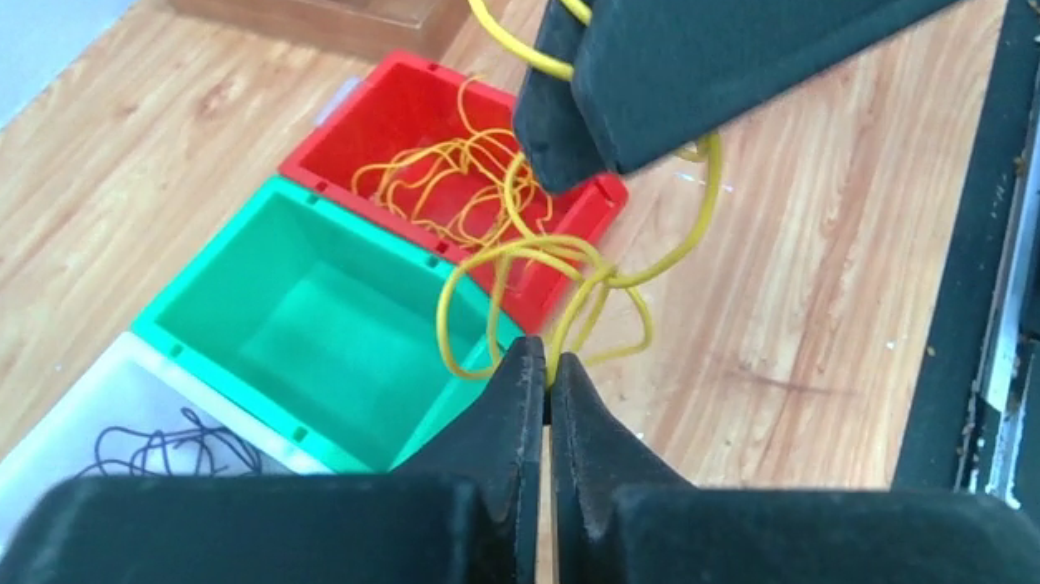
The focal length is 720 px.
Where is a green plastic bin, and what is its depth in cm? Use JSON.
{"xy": [292, 317], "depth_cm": 46.9}
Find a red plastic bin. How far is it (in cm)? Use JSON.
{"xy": [395, 116], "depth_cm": 49.6}
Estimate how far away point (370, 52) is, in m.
0.58
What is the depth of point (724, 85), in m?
0.08
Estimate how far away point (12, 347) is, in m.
0.47
